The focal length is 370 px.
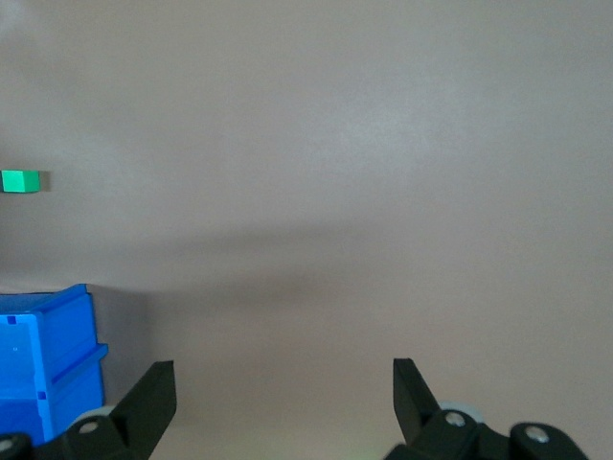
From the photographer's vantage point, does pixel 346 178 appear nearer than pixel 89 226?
Yes

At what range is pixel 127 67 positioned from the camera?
0.60 metres

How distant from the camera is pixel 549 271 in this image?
602 millimetres

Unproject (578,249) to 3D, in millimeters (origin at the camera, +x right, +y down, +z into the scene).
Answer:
(435, 29, 593)

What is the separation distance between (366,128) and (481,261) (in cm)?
28.7

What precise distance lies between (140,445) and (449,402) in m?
0.65

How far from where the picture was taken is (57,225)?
0.65 m

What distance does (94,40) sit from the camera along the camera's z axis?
59.9 cm

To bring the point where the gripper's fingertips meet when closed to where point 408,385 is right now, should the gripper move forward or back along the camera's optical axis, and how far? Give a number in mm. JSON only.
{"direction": "back", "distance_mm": 38}

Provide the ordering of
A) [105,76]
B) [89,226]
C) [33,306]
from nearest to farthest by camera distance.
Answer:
1. [33,306]
2. [105,76]
3. [89,226]

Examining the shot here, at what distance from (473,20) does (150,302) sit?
70.1 cm

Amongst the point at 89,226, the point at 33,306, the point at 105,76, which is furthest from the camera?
the point at 89,226

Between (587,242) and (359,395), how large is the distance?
455 mm

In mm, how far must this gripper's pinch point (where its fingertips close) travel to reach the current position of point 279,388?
550

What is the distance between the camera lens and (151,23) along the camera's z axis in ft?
1.93

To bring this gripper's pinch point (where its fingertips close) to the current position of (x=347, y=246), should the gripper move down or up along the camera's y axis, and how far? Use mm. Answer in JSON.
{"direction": "up", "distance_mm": 34}

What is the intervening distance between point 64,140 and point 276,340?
0.50 metres

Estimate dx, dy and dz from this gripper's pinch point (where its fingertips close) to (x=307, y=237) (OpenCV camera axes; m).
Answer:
(0.009, -0.050, 0.458)

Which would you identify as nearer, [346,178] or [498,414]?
[346,178]

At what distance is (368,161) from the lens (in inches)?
23.49

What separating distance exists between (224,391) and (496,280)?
51.4cm

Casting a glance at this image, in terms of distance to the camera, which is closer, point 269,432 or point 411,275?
point 411,275

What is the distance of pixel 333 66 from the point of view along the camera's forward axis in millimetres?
579

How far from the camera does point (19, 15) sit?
0.60m

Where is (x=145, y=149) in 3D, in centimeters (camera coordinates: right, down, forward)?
(-27.5, -13.7, 61.9)

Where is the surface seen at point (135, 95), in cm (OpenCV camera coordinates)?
(-28.6, -22.5, 60.7)

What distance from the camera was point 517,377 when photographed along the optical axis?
63.2cm
